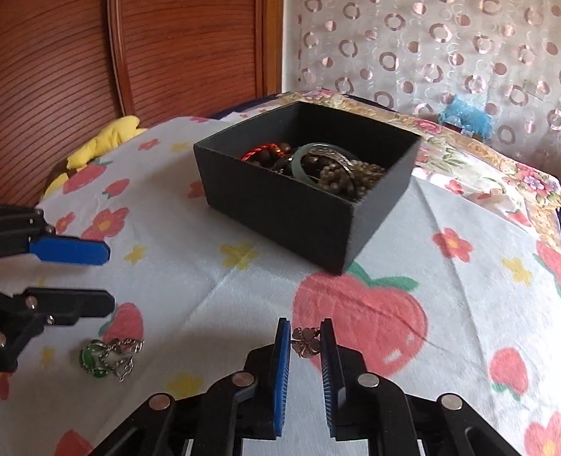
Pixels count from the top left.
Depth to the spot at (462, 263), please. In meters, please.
0.165 m, roughly.
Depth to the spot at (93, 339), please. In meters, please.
0.133 m, roughly.
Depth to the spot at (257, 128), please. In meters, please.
0.225 m, roughly.
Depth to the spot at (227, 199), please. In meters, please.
0.194 m, roughly.
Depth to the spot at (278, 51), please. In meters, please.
1.919 m, roughly.
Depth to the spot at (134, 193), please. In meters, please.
0.250 m, roughly.
